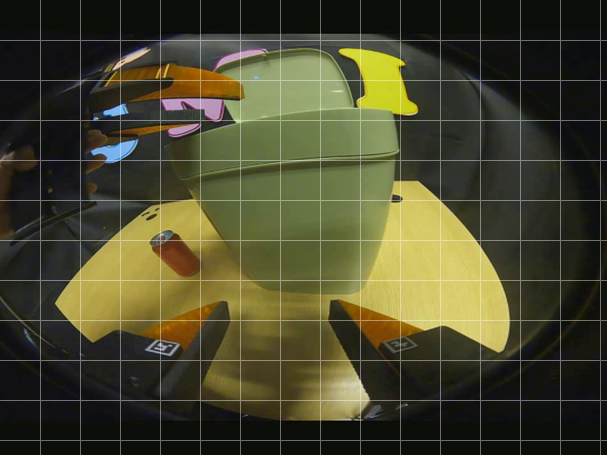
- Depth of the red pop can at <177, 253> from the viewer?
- 32.6 cm
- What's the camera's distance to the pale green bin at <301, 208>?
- 17.6 cm
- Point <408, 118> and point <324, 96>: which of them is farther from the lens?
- Point <408, 118>
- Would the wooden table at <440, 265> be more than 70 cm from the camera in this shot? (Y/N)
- N
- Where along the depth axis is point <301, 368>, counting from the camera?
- 19.6 cm
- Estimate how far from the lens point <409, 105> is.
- 38.8 cm
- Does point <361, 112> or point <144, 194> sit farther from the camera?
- Point <144, 194>
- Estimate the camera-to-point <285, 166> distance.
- 14.6 cm
